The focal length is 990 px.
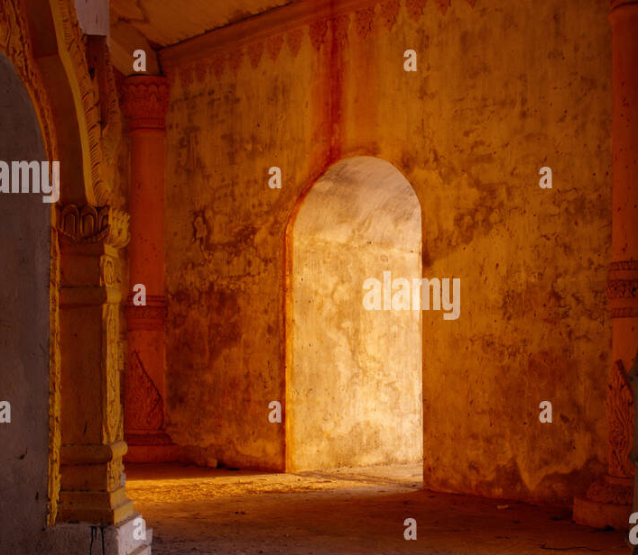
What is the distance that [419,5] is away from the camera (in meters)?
9.82

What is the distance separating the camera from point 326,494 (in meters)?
9.60

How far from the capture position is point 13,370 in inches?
240

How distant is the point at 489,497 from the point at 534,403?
1.04 meters

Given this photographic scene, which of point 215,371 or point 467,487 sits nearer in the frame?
point 467,487

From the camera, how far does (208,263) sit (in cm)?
1212

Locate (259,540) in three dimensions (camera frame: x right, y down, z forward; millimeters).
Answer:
(-441, 1952, 7340)

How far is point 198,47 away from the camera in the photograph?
12467 mm

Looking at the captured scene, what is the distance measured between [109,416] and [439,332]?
391cm

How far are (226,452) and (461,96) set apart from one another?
16.6 ft

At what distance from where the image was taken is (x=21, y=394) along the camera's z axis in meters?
6.11

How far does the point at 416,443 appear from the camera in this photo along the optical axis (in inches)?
474

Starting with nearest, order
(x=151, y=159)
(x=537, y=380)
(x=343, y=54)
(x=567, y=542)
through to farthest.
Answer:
(x=567, y=542)
(x=537, y=380)
(x=343, y=54)
(x=151, y=159)

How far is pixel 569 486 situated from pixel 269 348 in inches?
165

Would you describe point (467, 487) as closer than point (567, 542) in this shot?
No

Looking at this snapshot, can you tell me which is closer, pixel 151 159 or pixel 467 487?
pixel 467 487

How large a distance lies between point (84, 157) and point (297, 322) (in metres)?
5.16

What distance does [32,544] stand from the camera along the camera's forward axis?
6168 mm

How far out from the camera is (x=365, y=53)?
10353 millimetres

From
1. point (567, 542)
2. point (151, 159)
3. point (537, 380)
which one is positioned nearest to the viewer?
point (567, 542)

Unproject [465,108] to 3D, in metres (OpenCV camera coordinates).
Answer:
(1.37, -1.58, 9.33)

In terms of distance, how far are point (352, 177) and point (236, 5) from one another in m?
2.45

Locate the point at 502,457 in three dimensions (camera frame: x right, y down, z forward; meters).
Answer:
(1.65, 1.63, 8.79)
